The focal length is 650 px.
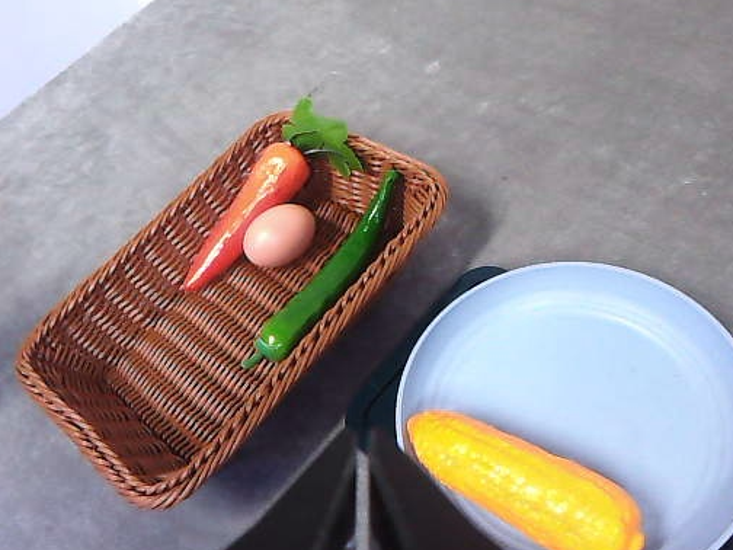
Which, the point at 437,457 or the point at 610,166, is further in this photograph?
the point at 610,166

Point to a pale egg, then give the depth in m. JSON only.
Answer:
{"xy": [279, 234], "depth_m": 0.490}

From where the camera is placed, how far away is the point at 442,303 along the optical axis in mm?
467

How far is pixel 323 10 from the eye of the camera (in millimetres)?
737

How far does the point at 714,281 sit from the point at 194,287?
370 mm

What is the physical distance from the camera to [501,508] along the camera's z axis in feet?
1.15

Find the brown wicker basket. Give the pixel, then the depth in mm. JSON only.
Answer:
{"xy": [102, 364], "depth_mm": 500}

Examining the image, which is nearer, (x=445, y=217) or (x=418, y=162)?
(x=418, y=162)

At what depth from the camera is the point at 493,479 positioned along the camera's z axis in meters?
0.35

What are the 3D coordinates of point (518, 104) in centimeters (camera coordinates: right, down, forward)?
(13.1, -14.8, 57.3)

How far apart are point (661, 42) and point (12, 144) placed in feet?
2.21

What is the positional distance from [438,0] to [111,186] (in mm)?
385

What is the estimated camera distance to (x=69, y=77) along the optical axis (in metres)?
0.80

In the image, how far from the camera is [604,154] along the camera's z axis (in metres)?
0.52

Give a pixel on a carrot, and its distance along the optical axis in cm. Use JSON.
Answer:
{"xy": [243, 214], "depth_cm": 50.7}

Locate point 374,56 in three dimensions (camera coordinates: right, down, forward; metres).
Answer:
(0.008, -0.221, 0.667)

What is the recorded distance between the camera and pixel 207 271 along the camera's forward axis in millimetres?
509

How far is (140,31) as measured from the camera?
818 mm

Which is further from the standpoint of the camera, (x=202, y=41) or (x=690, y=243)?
(x=202, y=41)

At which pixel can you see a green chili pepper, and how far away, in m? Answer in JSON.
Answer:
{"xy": [326, 275], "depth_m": 0.465}

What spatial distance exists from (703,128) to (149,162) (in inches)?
19.57

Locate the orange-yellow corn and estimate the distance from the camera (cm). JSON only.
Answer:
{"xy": [525, 491], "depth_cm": 34.0}

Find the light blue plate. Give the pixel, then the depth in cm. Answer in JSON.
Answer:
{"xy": [597, 358], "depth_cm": 41.1}
